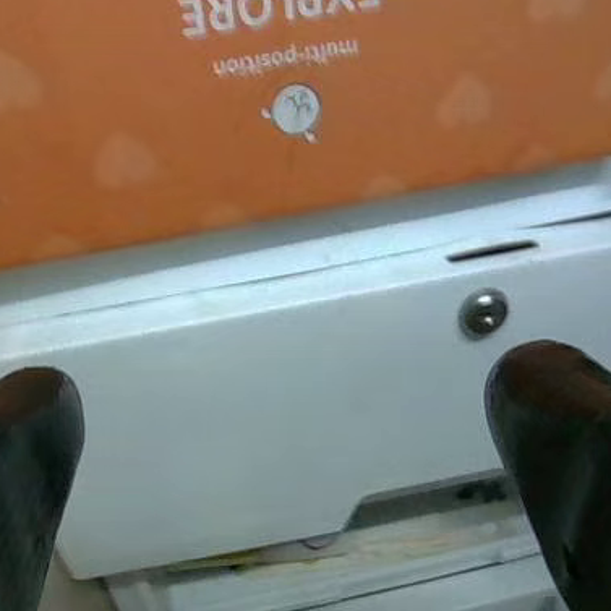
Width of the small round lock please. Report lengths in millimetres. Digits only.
20
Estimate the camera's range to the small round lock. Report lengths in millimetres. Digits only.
263
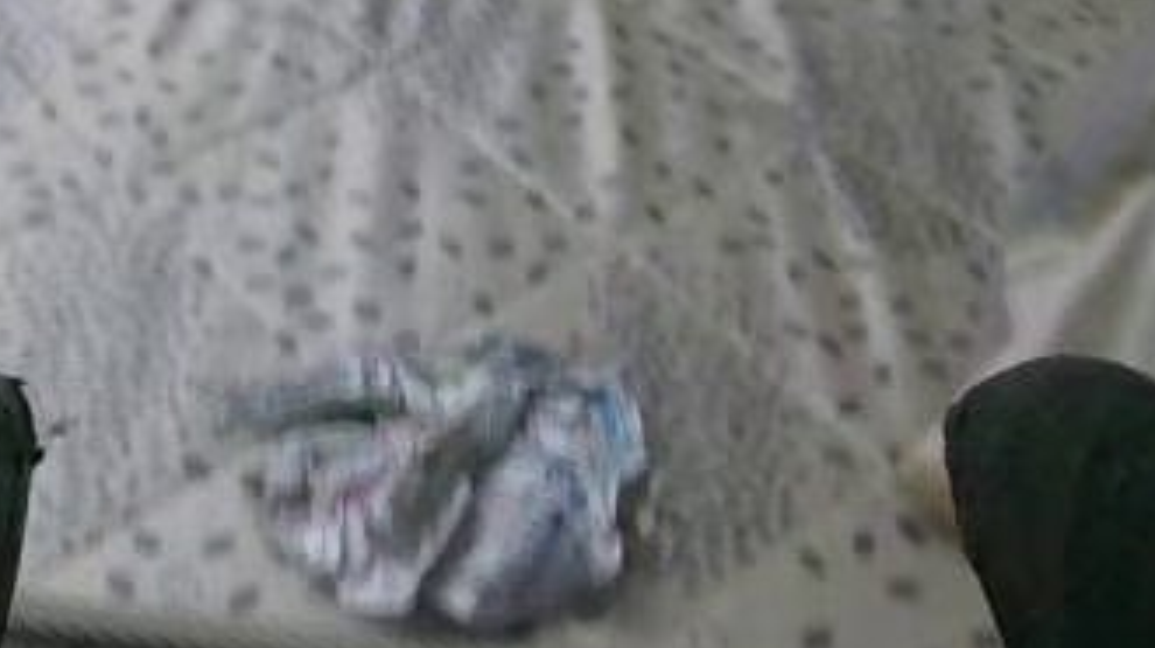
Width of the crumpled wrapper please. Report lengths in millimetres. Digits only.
95
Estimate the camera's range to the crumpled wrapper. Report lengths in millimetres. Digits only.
329
